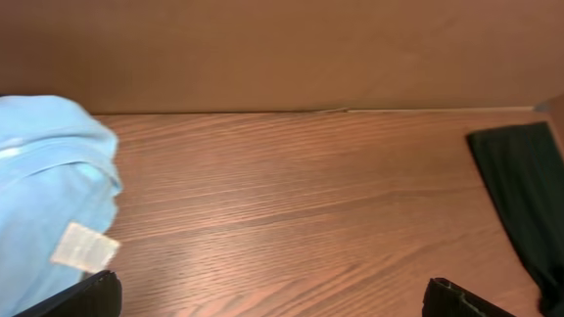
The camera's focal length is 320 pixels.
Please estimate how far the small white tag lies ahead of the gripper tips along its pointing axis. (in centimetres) approx. 10.3 cm
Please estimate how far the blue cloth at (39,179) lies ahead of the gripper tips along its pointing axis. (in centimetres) approx. 11.7 cm
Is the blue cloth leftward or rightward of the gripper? left
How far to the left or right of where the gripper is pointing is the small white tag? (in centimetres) left by 13.1 cm
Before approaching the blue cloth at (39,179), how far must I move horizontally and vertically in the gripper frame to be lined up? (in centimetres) left by 15.6 cm, down by 2.2 cm
